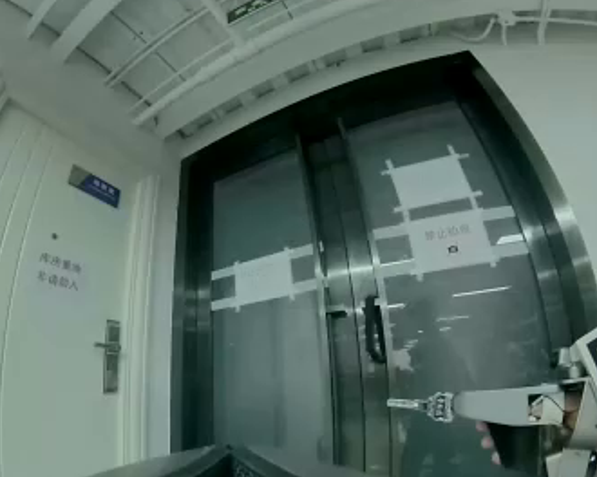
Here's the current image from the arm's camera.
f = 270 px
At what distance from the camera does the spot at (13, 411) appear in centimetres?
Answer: Approx. 45.6 centimeters
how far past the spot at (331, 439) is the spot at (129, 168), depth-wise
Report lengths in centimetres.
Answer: Approx. 47.7 centimeters
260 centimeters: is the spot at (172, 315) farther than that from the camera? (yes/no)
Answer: No
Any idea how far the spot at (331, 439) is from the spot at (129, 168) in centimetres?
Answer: Approx. 169.9 centimeters
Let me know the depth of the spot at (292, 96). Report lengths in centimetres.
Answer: Approx. 174.3 centimeters
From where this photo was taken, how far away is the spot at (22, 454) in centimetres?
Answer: Approx. 40.9 centimeters
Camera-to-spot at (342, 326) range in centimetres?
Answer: Approx. 111.4 centimeters
